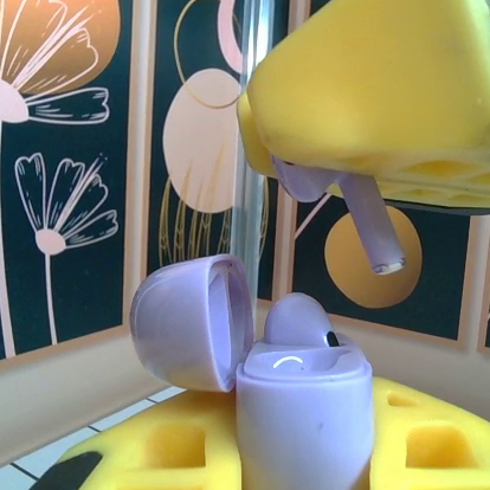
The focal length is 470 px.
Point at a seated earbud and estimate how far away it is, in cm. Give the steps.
Pixel: (301, 314)
Endpoints: (267, 317), (330, 320)
Apparent size = sqrt((330 - 267)**2 + (320 - 317)**2) = 63 px
True size ~ 1.1 cm
Depth = focal length * true size / apparent size = 470 * 1.1 / 63 = 8.2 cm
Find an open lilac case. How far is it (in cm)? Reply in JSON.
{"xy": [303, 406], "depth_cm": 6.0}
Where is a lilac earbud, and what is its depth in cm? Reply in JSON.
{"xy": [374, 229], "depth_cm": 7.7}
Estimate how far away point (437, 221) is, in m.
0.748
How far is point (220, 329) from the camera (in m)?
0.073
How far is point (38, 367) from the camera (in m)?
0.584
